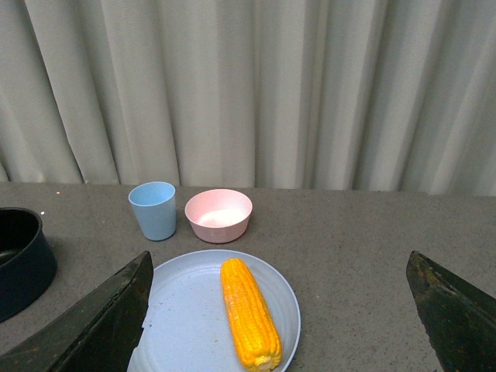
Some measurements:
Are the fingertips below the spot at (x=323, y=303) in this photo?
no

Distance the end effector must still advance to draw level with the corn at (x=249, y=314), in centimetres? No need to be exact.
16 cm

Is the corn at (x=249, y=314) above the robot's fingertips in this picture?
no

